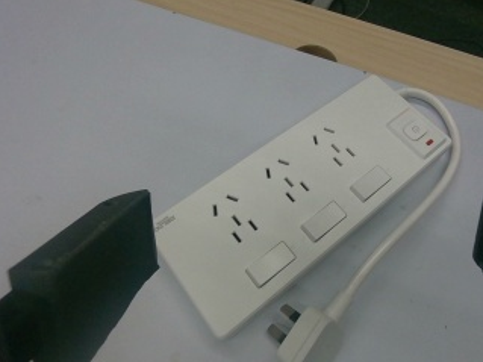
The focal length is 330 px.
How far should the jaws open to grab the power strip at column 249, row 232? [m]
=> 0.084 meters
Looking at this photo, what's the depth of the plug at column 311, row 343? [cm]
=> 17.1 centimeters
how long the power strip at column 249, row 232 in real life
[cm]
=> 21.0 centimeters
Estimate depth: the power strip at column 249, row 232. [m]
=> 0.208 meters
